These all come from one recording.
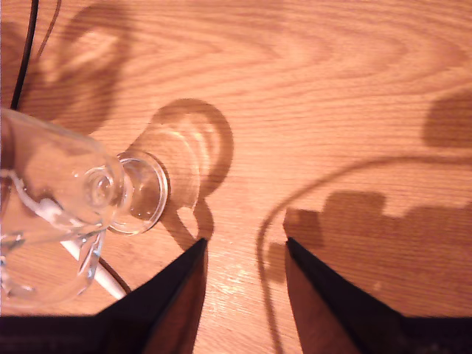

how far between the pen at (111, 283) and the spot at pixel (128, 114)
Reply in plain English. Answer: About 11.3 centimetres apart.
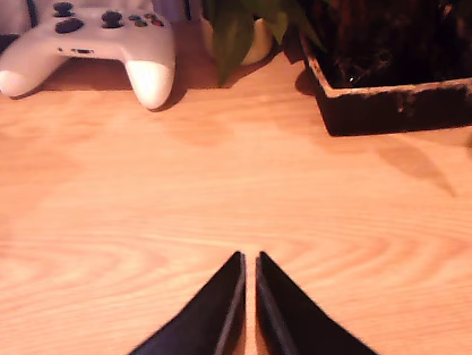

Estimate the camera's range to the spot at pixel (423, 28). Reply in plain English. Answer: It's roughly 42.3 centimetres from the lens.
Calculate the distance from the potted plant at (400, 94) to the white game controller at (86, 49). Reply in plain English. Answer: It comes to 25.8 centimetres.
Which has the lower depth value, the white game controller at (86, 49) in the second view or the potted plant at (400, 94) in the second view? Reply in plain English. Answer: The potted plant is closer to the camera.
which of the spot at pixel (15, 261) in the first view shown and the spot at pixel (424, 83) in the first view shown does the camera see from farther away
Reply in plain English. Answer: It's the spot at pixel (15, 261) in the first view shown.
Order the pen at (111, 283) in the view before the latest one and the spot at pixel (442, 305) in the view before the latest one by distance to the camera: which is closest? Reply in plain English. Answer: The closer one is the spot at pixel (442, 305) in the view before the latest one.
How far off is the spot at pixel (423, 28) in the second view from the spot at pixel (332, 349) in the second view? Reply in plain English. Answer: That's roughly 39.6 centimetres.
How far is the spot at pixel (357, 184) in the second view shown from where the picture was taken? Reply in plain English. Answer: About 34.6 centimetres.
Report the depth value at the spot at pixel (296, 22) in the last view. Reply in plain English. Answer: Maybe 37.1 centimetres.
